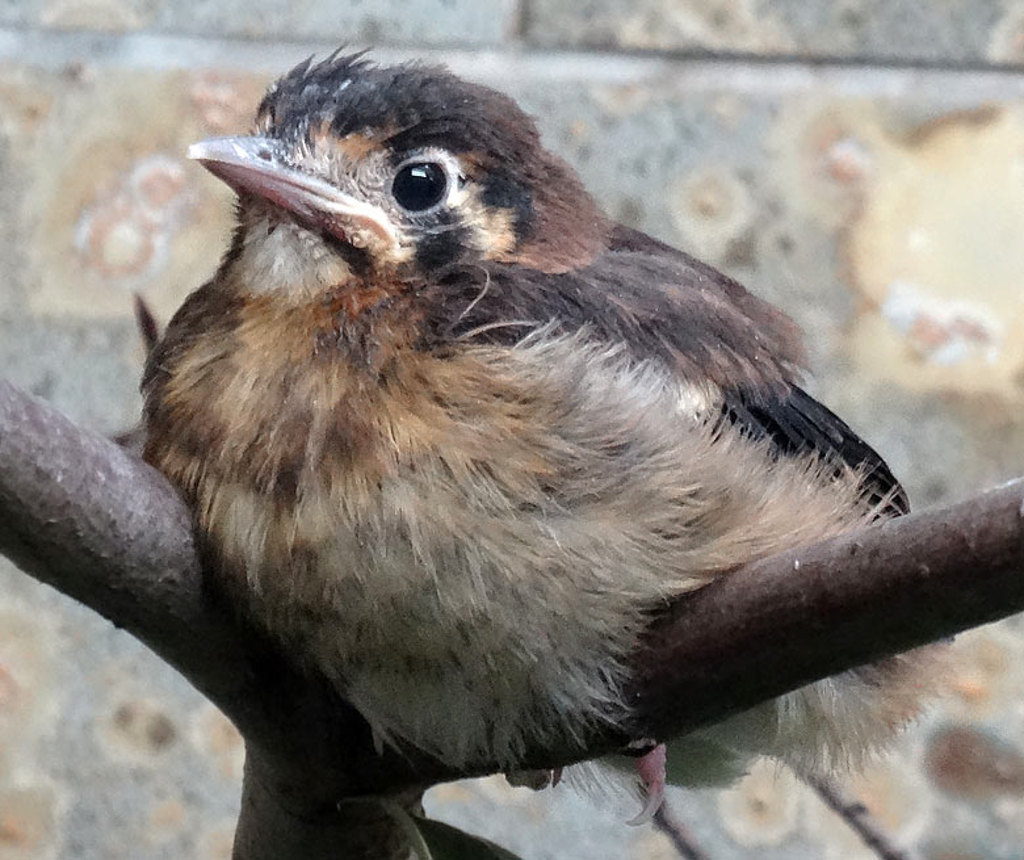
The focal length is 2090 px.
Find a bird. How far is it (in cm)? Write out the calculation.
Position in the image: (490, 432)
Opposite edges: (194, 156), (851, 760)
Size in pixels = sqrt((851 - 194)^2 + (760 - 156)^2) = 892 px
True size ≈ 9.5 cm
Distance from the camera = focal length * true size / size in pixels = 2090 * 9.5 / 892 = 22.3 cm
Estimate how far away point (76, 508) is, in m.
0.188
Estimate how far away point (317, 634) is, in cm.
21.4
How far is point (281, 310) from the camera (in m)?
0.226
